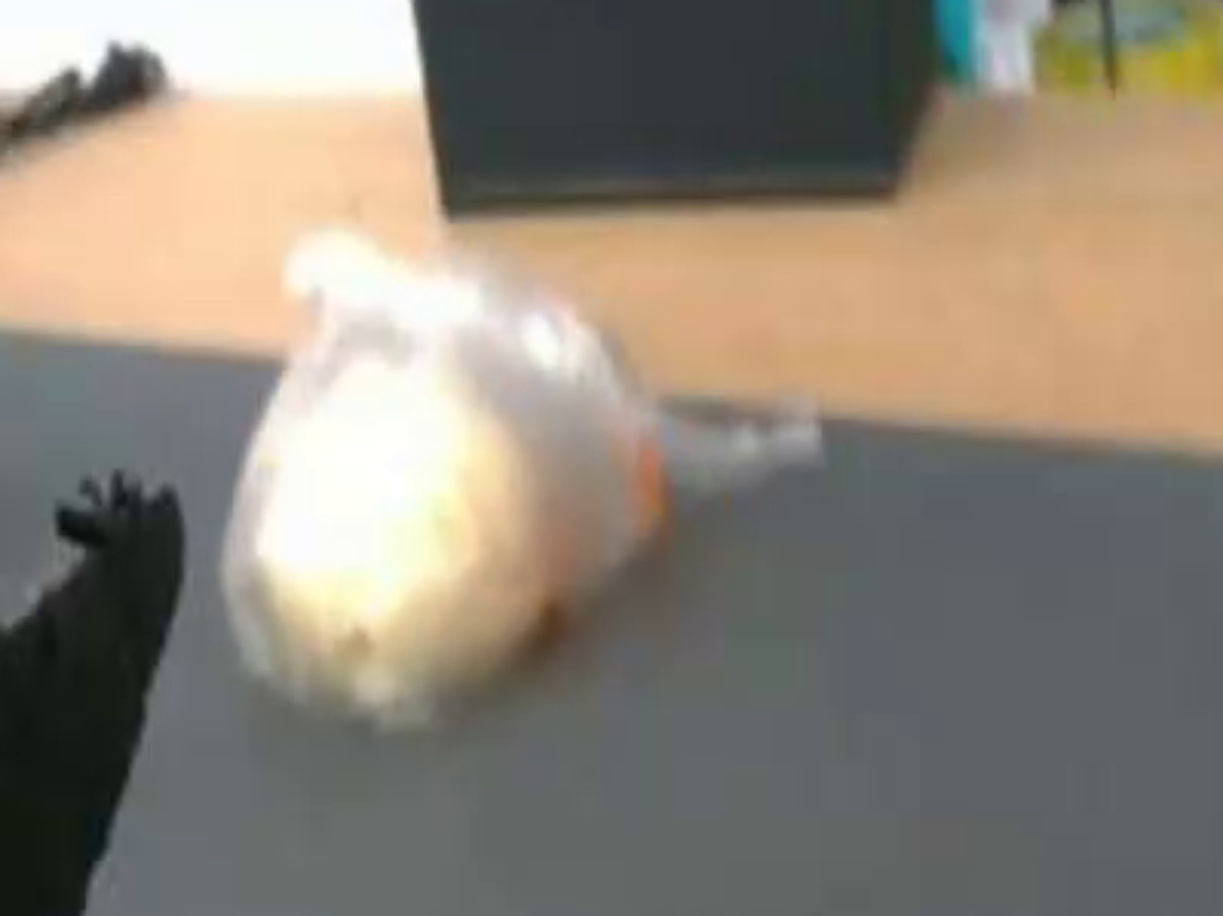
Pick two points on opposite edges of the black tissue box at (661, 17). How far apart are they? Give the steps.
Real size ≈ 21.2 cm
Edge pixels: (418, 28), (933, 6)
Size in pixels = √((933 − 418)² + (28 − 6)²) = 515 px
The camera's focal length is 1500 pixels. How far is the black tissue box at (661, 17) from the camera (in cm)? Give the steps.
Depth = focal length × real size ÷ size in pixels = 1500 × 21.2 ÷ 515 = 61.7 cm
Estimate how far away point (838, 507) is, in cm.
42.5
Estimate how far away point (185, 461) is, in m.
0.51
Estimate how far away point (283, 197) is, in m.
0.71
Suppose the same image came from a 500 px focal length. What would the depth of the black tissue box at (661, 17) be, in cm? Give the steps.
Depth = focal length × real size ÷ size in pixels = 500 × 21.2 ÷ 515 = 20.6 cm
